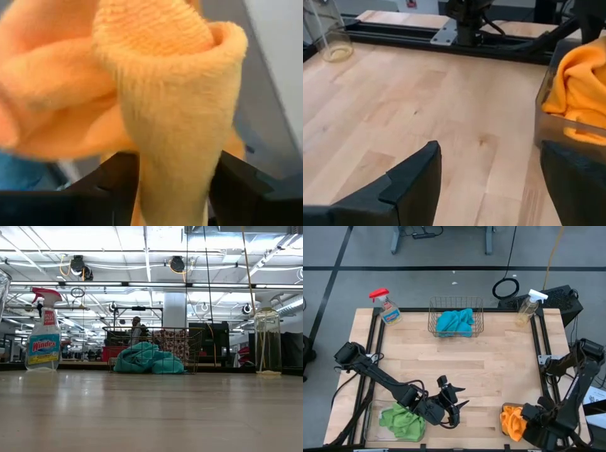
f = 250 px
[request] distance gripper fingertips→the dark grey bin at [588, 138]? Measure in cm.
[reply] around 23 cm
